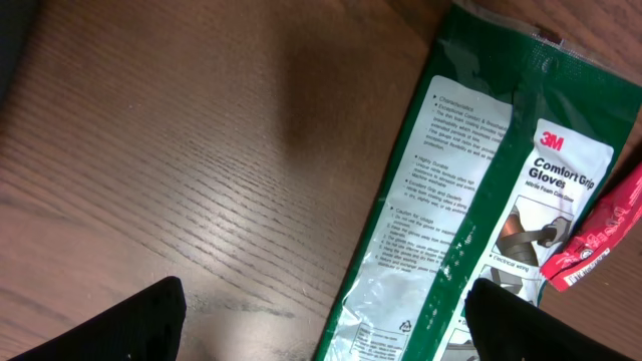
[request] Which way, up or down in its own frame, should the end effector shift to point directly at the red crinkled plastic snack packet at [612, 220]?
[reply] down
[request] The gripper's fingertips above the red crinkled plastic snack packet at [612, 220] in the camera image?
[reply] no
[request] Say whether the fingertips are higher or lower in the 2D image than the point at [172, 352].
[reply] higher
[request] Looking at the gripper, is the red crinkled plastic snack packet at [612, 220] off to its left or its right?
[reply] right
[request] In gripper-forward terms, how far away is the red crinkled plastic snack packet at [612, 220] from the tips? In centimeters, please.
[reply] 10.0
